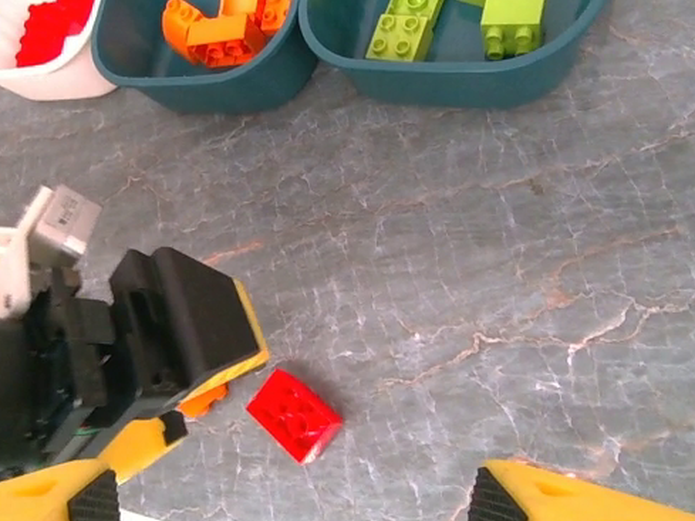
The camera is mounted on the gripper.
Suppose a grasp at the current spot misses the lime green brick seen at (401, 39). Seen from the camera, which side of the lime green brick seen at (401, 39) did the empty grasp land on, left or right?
Left.

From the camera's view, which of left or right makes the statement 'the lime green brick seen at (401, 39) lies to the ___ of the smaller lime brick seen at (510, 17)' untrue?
Right.

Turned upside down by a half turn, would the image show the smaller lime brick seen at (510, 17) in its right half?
No.

